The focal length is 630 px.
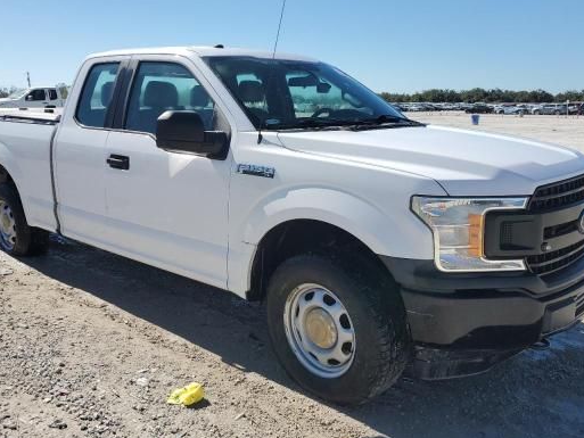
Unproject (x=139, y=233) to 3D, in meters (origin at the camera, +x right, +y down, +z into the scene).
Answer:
(-1.10, 0.11, 4.50)

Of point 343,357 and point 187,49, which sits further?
point 187,49

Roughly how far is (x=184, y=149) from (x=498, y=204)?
1880 mm

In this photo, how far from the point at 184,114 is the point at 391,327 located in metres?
1.71

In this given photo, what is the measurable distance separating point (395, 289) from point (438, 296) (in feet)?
1.10

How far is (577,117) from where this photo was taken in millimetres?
51006

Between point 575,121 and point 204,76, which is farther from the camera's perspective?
point 575,121

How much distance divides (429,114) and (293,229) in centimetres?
5916

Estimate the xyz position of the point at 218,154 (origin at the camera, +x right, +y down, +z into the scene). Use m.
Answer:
(-0.46, -0.40, 3.87)

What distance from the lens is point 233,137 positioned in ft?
12.7

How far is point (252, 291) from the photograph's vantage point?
3.88m

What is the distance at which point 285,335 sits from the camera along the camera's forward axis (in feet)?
12.0

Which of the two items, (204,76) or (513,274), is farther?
(204,76)

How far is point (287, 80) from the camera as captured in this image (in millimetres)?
4504

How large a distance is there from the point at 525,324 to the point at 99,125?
3451 mm

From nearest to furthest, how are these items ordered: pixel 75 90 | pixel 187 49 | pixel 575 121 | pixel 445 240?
pixel 445 240 < pixel 187 49 < pixel 75 90 < pixel 575 121

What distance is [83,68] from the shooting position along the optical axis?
525 centimetres

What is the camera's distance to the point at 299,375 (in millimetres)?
3632

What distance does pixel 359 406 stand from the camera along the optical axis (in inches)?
138

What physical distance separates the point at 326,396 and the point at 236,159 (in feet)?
4.84

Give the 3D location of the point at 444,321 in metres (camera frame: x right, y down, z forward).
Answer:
(0.72, 0.48, 2.99)

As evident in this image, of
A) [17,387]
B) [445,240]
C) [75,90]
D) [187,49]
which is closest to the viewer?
[445,240]

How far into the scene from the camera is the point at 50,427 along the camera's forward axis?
3156 mm
